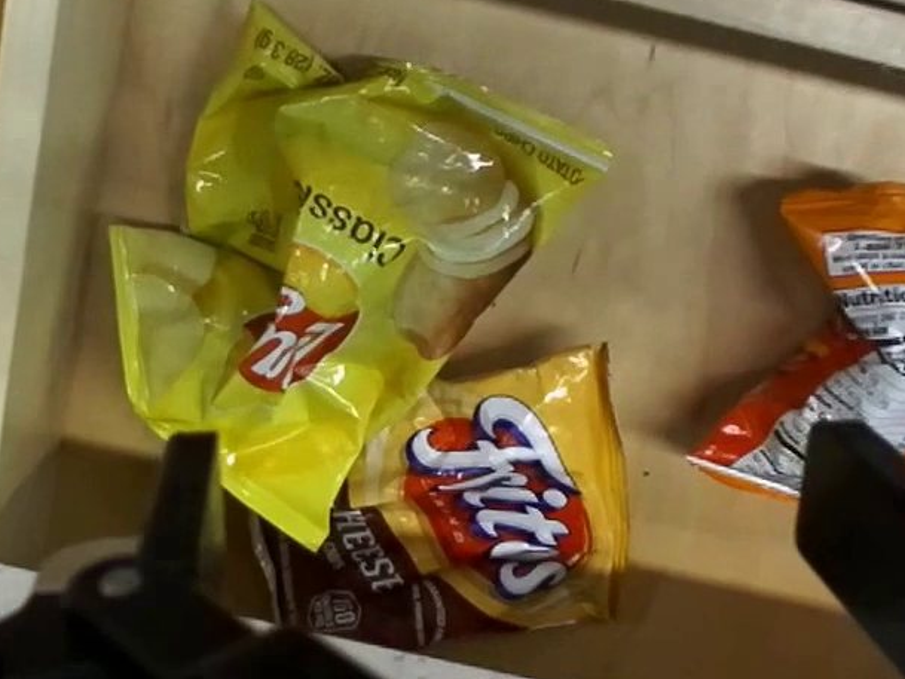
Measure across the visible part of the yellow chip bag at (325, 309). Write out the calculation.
Actual size ≈ 14.6 cm
Edges: (238, 495), (437, 72)
Size in pixels = √((437 - 238)² + (495 - 72)²) = 467 px
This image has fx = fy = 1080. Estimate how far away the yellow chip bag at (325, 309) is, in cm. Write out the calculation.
Distance from the camera = focal length · actual size / size in pixels = 1080 · 14.6 / 467 = 33.8 cm
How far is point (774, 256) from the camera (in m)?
0.36
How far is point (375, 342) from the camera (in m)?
0.33
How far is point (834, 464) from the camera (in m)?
0.15
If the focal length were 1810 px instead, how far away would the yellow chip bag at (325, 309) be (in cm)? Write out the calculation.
Distance from the camera = focal length · actual size / size in pixels = 1810 · 14.6 / 467 = 56.6 cm
